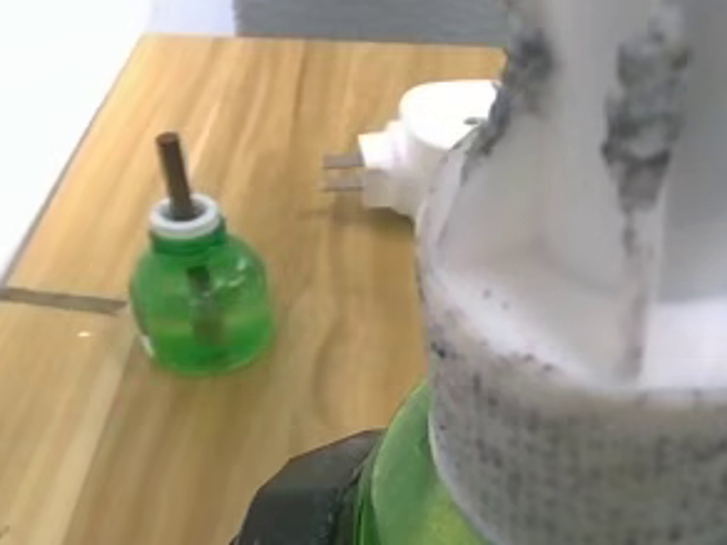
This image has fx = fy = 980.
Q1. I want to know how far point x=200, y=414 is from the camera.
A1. 348 millimeters

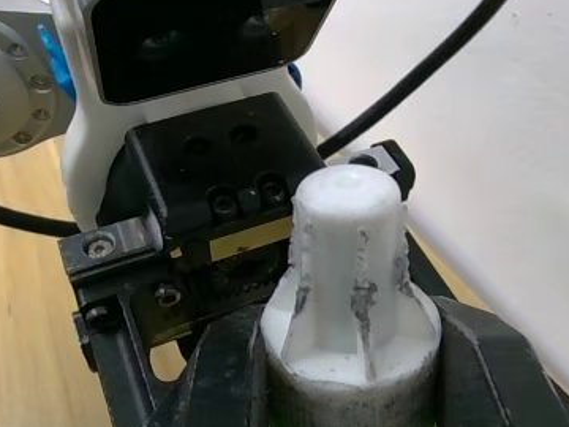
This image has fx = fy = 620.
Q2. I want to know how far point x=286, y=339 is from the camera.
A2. 84 millimeters

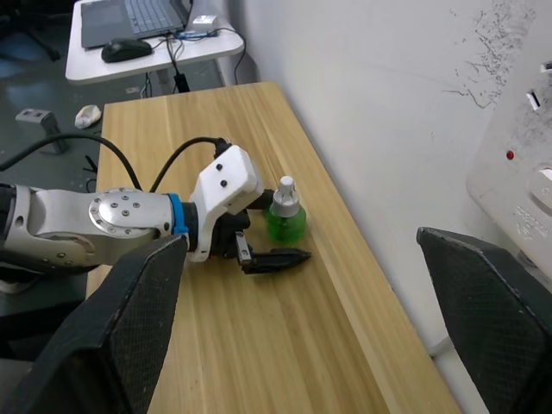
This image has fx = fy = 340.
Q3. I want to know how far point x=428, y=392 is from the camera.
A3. 296 millimeters

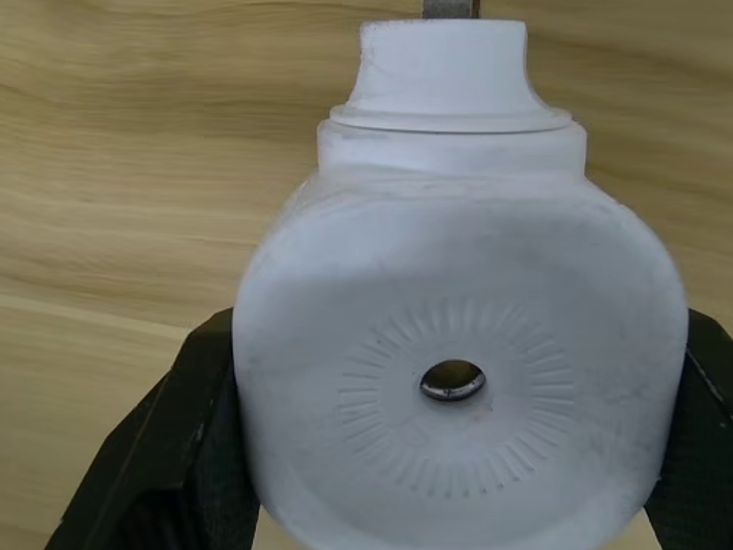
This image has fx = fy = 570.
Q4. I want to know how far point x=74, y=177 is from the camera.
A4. 153 millimeters

